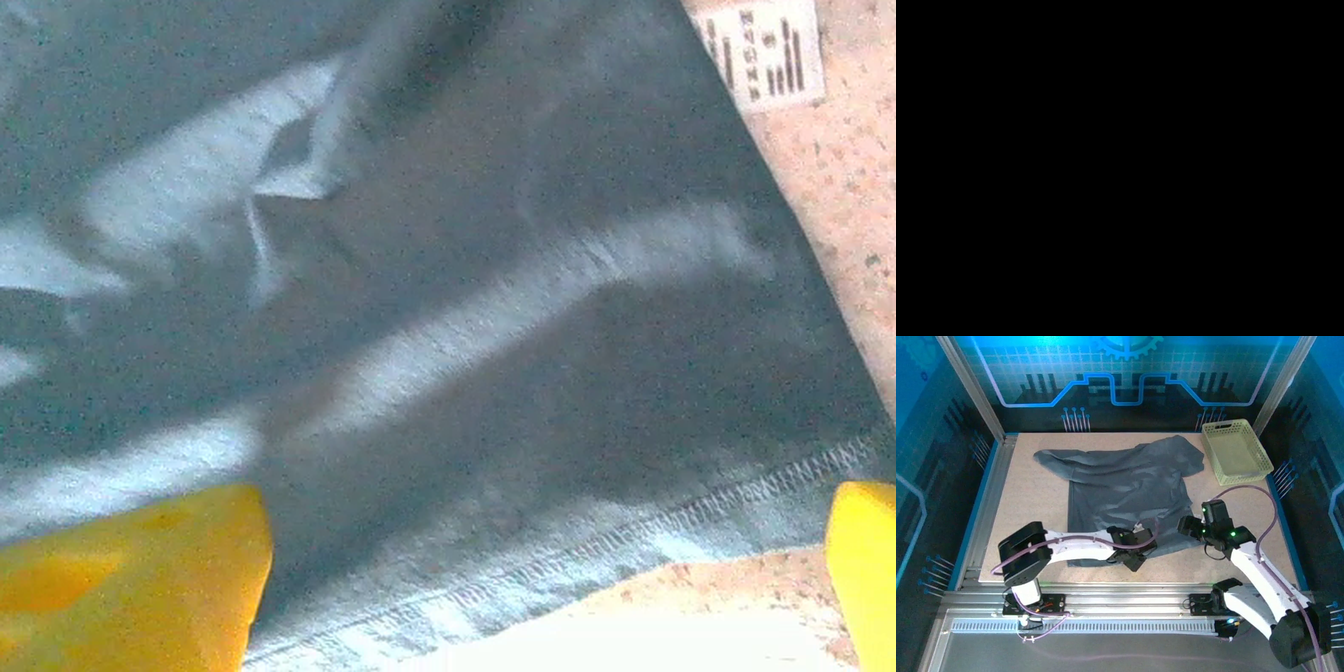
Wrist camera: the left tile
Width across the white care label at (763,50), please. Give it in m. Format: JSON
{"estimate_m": 0.025}
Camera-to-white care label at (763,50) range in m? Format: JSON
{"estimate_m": 0.171}
